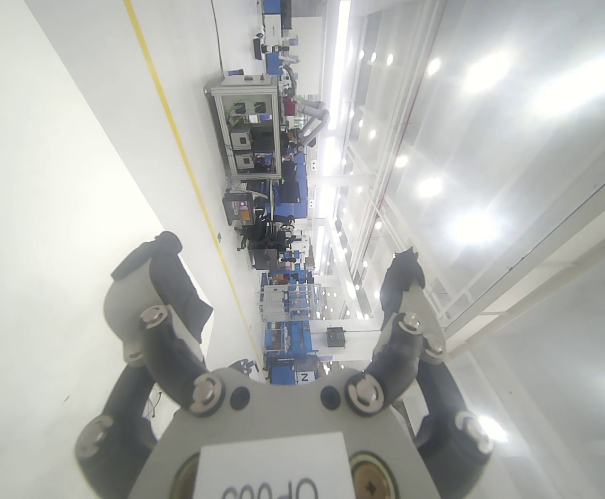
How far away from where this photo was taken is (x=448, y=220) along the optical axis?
143.16 inches

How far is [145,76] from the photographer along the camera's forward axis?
60.87 inches

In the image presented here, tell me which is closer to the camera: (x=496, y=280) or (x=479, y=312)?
(x=496, y=280)

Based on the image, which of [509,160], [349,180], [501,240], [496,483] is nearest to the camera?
[509,160]

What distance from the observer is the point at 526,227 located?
8.505 ft

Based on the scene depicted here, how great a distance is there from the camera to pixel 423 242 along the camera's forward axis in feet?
14.17

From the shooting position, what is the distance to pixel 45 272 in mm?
290

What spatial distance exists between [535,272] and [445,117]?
2.56 meters

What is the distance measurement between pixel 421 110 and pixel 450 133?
0.80 meters

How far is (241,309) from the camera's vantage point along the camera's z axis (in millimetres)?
3849

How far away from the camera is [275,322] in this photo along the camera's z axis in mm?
5841

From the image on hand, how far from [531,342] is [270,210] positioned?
471.8cm

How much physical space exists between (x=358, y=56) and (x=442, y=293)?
5.36 meters

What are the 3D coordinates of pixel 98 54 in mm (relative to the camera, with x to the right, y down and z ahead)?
(-1067, -1071, 1166)

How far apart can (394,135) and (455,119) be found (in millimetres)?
1212

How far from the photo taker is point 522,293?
10.370ft

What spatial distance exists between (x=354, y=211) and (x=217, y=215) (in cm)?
427.1

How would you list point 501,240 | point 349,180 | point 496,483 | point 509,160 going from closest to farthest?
point 509,160 → point 501,240 → point 496,483 → point 349,180

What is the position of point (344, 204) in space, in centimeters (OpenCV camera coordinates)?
(150.3, -121.1, 591.1)

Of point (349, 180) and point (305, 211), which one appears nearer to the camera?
point (305, 211)

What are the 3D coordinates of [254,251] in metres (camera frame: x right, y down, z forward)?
(-0.792, 0.082, 4.557)

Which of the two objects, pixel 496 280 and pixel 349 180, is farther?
pixel 349 180

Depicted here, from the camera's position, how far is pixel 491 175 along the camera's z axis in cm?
281.1
